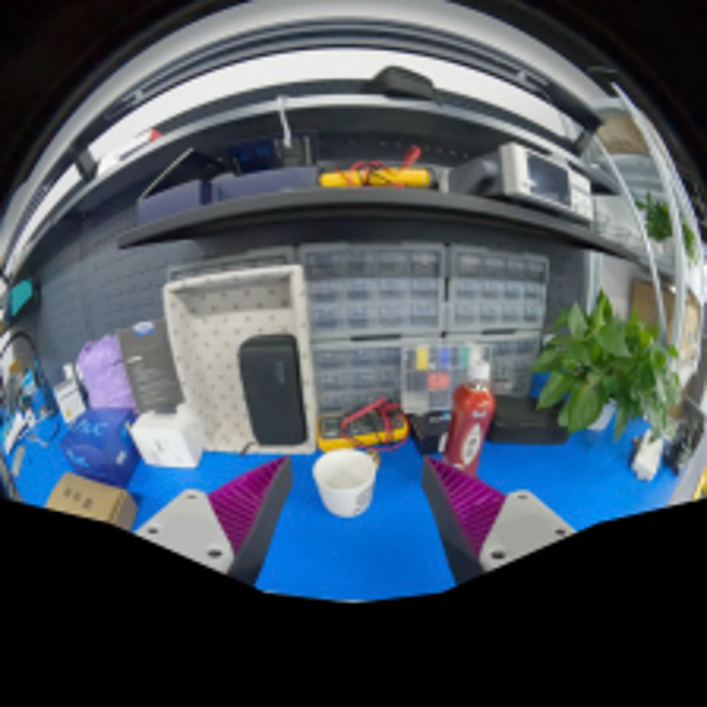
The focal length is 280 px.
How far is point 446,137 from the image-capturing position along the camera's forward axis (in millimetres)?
468

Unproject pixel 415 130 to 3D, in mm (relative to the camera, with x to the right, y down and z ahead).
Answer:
(135, -499, 458)

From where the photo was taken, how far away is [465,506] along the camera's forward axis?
90mm

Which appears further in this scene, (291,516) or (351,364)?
(351,364)

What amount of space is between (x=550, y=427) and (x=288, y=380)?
1.716 feet

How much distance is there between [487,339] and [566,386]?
214 millimetres

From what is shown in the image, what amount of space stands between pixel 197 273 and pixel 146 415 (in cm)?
33.1

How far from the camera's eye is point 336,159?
55.6 centimetres

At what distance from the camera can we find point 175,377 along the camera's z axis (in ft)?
1.61

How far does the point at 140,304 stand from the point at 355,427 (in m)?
0.71

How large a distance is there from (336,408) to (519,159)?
601 millimetres

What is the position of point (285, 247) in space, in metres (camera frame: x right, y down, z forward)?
(-0.127, -0.190, 0.467)

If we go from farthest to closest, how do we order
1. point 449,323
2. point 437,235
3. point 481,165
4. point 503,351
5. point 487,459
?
1. point 437,235
2. point 503,351
3. point 449,323
4. point 487,459
5. point 481,165

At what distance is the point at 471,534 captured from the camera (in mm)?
71

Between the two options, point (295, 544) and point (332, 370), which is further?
point (332, 370)

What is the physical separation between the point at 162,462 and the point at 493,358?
0.78 meters

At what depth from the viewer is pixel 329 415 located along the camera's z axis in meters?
0.58

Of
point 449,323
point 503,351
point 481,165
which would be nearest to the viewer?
point 481,165

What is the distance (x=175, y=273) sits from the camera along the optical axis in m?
0.46

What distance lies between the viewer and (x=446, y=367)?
53.1 cm

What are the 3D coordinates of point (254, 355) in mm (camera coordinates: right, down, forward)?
(-168, 5, 437)

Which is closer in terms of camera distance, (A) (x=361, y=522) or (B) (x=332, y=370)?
(A) (x=361, y=522)

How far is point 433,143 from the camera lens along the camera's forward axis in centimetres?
52.6
